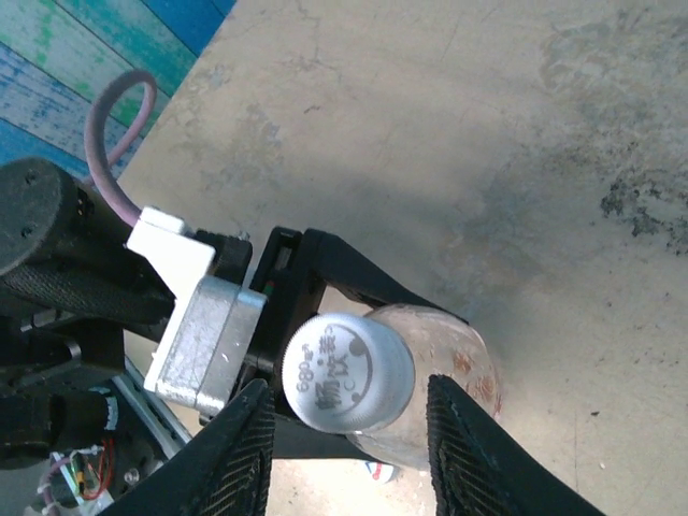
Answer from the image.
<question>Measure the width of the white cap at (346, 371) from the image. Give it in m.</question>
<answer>The span of the white cap at (346, 371) from edge to edge is 0.036 metres.</answer>
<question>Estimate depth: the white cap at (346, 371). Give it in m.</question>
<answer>Seen from the camera, the white cap at (346, 371) lies at a depth of 0.105 metres.</answer>
